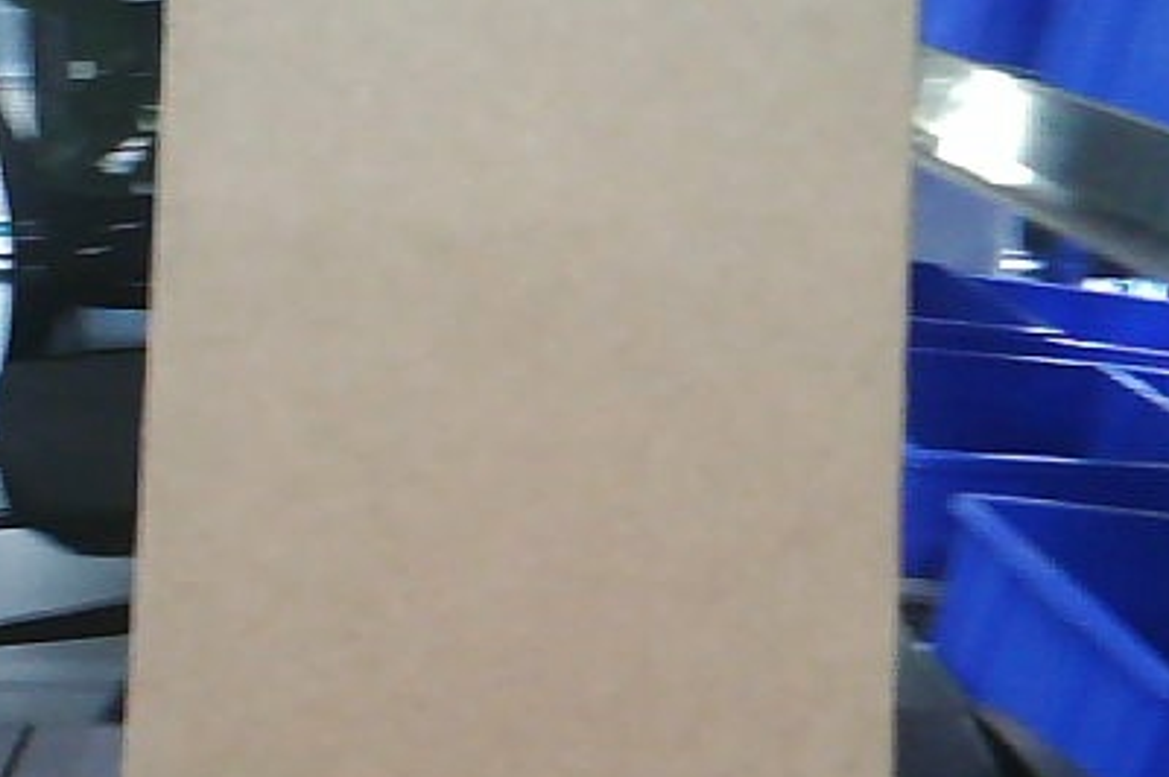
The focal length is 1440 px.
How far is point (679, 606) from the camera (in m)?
0.088
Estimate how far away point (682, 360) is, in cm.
8.8
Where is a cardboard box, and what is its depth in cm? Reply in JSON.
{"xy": [524, 349], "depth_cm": 8.8}
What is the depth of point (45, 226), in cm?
175.1
